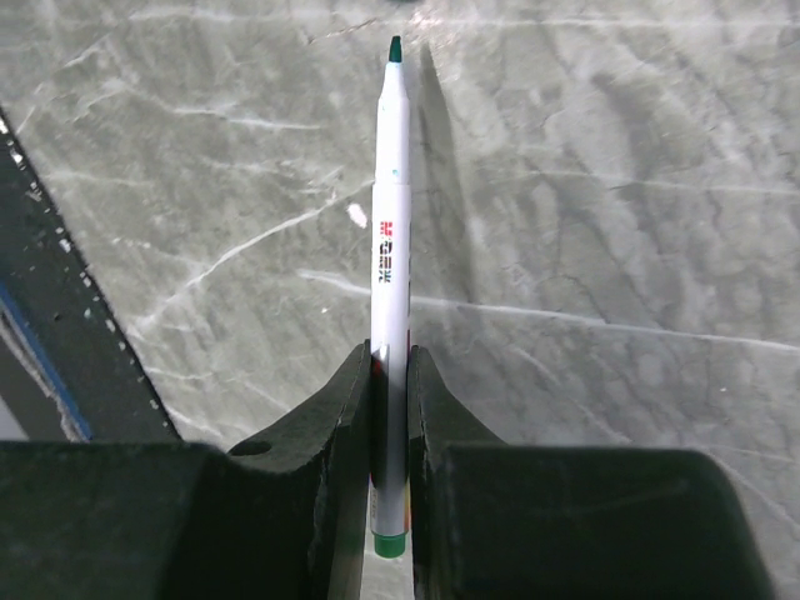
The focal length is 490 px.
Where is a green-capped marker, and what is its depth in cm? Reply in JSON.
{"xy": [395, 50], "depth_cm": 12.2}
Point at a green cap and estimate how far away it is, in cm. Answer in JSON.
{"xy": [390, 546], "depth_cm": 13.1}
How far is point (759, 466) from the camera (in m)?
0.140
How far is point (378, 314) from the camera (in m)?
0.126
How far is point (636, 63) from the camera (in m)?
0.114
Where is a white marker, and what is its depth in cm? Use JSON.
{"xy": [390, 338], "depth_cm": 12.5}
